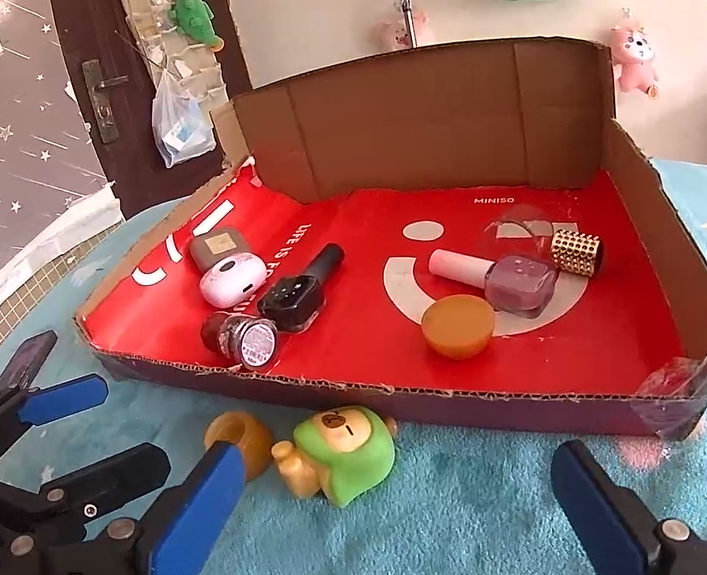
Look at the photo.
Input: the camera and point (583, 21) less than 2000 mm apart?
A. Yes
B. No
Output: A.
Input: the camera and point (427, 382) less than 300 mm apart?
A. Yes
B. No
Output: A.
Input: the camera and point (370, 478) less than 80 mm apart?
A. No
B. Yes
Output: A.
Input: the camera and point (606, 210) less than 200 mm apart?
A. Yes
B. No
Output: B.
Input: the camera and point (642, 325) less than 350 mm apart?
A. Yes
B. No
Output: A.
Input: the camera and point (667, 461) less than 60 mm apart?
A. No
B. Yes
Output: A.
